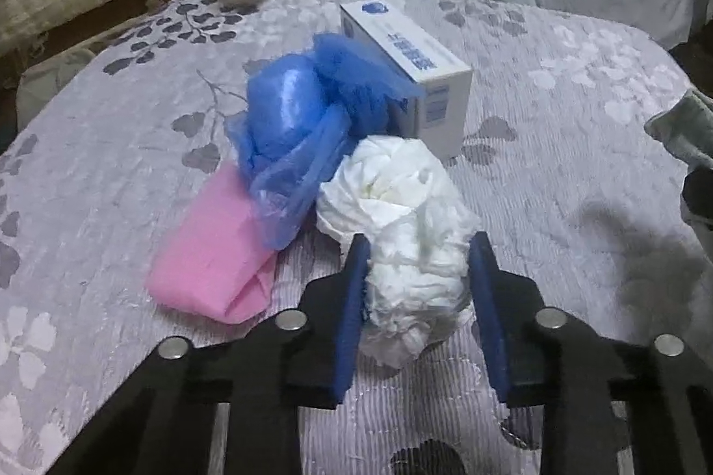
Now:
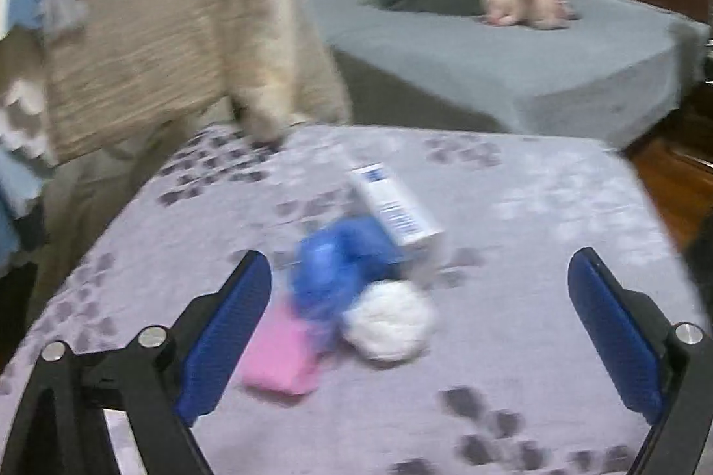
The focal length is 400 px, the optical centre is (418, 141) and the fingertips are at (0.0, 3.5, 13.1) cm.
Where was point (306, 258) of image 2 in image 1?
[263, 92]
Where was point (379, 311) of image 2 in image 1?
[377, 177]
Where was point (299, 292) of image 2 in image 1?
[251, 152]
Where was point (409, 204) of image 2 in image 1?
[420, 38]
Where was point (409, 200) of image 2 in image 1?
[420, 34]
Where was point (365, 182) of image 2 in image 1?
[362, 14]
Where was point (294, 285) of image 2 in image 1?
[243, 142]
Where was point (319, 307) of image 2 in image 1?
[277, 168]
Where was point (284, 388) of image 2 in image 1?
[216, 313]
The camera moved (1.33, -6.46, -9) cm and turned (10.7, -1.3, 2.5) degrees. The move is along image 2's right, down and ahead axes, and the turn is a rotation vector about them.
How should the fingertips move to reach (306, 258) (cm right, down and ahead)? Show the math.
Match in image 1: (263, 92)
Lens distortion: too large to triangulate
Depth ≈ 24.1 cm
Right of the camera ≈ -7.2 cm
Down from the camera ≈ 7.5 cm
From the fingertips = (right, down, depth) - fingertips = (-7.2, 7.5, 24.1) - (0.0, 3.5, 13.1) = (-7.2, 4.0, 11.0) cm
Would closing now pinch that exact spot? no
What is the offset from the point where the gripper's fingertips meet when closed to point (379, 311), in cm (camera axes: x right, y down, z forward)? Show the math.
Match in image 1: (377, 177)
Lens distortion: too large to triangulate
Depth ≈ 23.4 cm
Right of the camera ≈ -2.4 cm
Down from the camera ≈ 10.7 cm
From the fingertips = (right, down, depth) - fingertips = (-2.4, 10.7, 23.4) - (0.0, 3.5, 13.1) = (-2.4, 7.2, 10.3) cm
Would closing now pinch that exact spot? no
